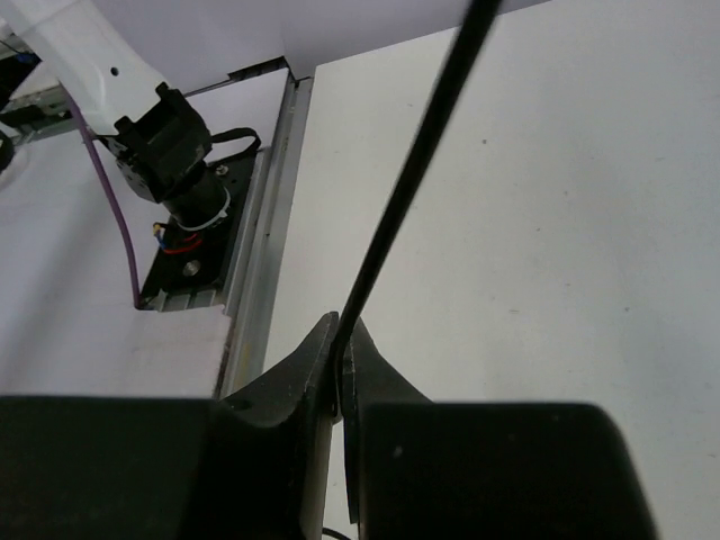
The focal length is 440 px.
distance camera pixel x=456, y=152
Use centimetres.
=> 44.8 centimetres
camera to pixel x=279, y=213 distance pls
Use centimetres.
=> 48.7 centimetres
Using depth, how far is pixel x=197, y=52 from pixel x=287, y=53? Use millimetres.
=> 137 millimetres
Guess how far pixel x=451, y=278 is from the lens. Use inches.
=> 14.2 inches
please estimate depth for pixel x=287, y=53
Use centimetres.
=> 66.4 centimetres
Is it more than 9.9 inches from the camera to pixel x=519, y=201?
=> Yes
